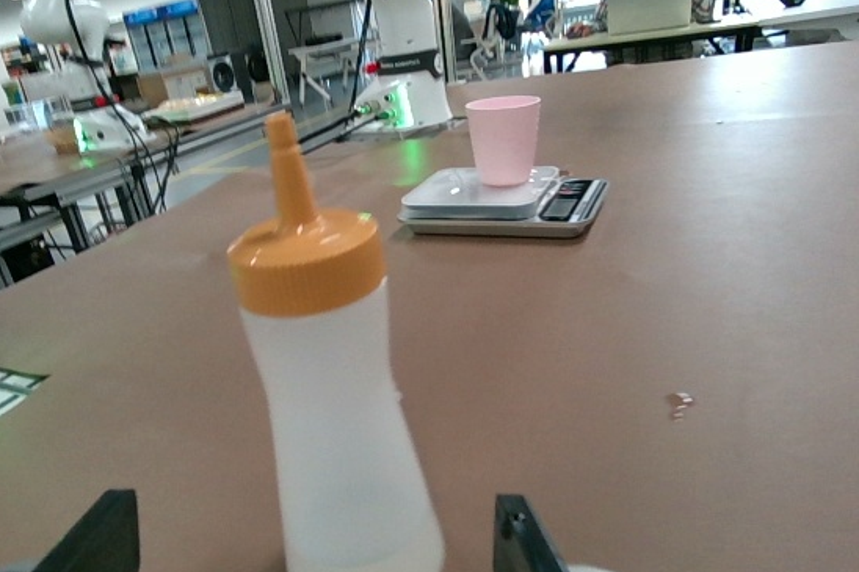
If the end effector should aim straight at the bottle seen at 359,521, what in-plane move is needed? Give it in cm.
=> The end effector points straight at the bottle seen at 359,521 after shifting 1.1 cm right and 3.5 cm down.
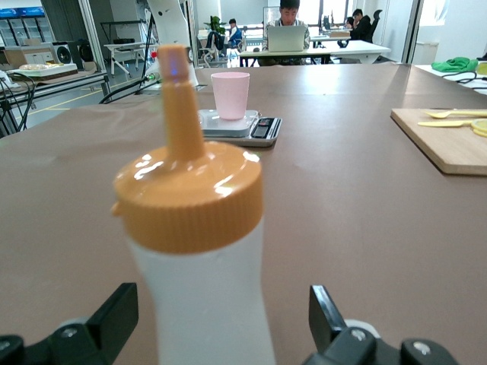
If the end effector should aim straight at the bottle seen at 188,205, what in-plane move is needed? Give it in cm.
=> The end effector points straight at the bottle seen at 188,205 after shifting 0.6 cm left and 6.2 cm up.
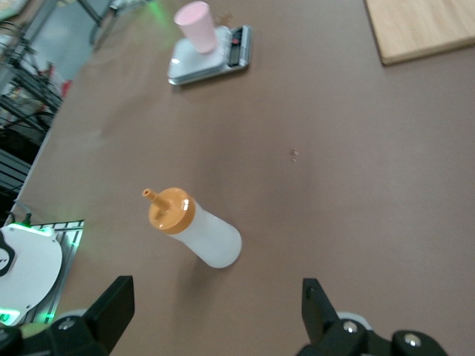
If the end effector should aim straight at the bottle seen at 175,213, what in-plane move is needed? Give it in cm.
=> The end effector points straight at the bottle seen at 175,213 after shifting 5.9 cm left and 0.4 cm up.
